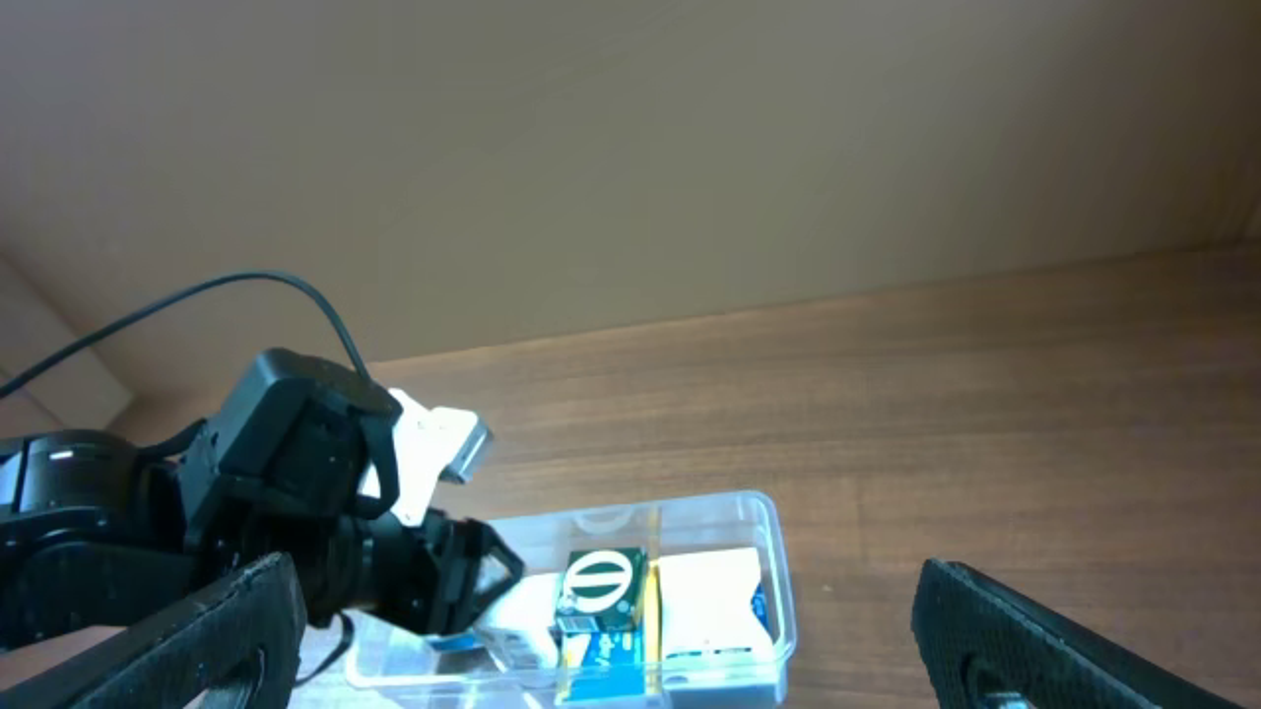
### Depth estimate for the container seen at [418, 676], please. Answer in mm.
The camera is 504 mm from the container seen at [418, 676].

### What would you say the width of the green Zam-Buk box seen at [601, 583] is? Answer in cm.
Around 6.4 cm across.

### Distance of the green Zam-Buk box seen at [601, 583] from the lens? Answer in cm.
About 49.4 cm.

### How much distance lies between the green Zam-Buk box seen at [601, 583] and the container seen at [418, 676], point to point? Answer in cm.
Roughly 16.6 cm.

